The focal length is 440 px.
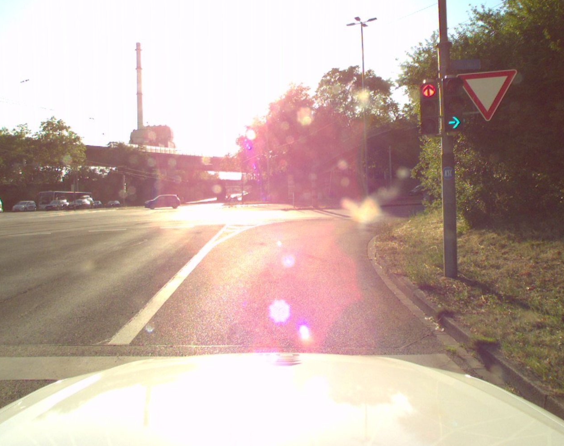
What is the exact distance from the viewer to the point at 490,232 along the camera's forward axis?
9.50 m

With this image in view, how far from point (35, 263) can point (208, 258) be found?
388 cm

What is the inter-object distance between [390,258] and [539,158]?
345 centimetres

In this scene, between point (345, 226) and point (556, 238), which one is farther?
point (345, 226)

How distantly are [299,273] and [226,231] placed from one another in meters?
8.66

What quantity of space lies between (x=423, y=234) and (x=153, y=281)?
7.42m

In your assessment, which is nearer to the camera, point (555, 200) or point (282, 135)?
point (555, 200)

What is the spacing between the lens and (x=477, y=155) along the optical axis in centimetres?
961

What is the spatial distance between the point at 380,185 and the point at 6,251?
68496 millimetres

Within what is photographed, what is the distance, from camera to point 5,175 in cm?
6529

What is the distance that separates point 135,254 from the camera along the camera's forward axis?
1083 cm

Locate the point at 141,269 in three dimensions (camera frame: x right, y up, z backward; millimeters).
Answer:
(-2816, -905, -8624)

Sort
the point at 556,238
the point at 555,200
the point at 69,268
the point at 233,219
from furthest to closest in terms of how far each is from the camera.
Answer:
1. the point at 233,219
2. the point at 69,268
3. the point at 555,200
4. the point at 556,238

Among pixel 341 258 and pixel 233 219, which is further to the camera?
pixel 233 219

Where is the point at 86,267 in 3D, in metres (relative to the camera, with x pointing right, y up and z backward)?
(-4.15, -0.92, -9.08)

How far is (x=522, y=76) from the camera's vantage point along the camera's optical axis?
853cm

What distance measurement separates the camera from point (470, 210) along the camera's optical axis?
10.9 meters

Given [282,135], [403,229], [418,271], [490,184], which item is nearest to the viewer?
[418,271]

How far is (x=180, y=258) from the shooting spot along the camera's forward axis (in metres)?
10.0

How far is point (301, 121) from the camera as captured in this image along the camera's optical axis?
7632cm

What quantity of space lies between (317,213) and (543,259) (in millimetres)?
19581

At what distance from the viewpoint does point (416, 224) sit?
593 inches

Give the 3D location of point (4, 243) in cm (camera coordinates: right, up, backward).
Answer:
(-908, -67, -1378)
